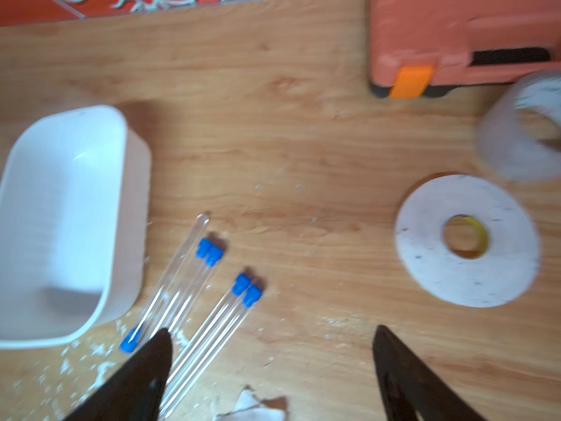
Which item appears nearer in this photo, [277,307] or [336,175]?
[277,307]

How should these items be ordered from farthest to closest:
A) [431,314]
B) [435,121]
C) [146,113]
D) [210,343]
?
[146,113] → [435,121] → [210,343] → [431,314]

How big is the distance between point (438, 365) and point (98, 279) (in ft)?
1.280

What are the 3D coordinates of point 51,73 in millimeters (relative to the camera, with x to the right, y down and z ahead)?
(-418, -234, 412)

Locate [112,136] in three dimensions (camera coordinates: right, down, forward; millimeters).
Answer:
(-240, -99, 329)

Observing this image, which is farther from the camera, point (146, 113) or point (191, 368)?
point (146, 113)

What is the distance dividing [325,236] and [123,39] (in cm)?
47.3

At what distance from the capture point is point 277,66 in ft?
1.114

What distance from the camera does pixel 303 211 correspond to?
0.922 feet

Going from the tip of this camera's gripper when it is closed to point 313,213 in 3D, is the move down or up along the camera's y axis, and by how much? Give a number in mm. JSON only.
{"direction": "up", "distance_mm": 45}

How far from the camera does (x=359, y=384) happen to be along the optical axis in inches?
9.10

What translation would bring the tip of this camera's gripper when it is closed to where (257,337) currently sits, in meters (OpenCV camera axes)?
(-0.023, 0.078, 0.157)

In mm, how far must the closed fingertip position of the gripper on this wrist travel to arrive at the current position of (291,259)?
174

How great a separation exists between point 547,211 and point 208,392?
38.5cm

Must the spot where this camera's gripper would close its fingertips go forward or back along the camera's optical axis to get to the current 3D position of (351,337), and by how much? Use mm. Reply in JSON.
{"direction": "forward", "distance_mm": 146}

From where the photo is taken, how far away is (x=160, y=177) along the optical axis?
322 mm

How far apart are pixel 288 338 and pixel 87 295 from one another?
25.8cm

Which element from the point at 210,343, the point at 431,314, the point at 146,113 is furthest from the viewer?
the point at 146,113

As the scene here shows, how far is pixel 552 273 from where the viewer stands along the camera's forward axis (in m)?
0.232

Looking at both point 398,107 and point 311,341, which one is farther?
point 398,107

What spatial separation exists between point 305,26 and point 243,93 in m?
0.137

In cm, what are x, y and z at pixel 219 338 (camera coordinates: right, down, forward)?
(-6.7, 13.0, 25.9)

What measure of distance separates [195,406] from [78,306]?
0.188m

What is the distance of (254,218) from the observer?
288 mm

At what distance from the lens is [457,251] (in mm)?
246

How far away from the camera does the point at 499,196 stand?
0.246m

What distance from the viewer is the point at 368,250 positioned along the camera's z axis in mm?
260
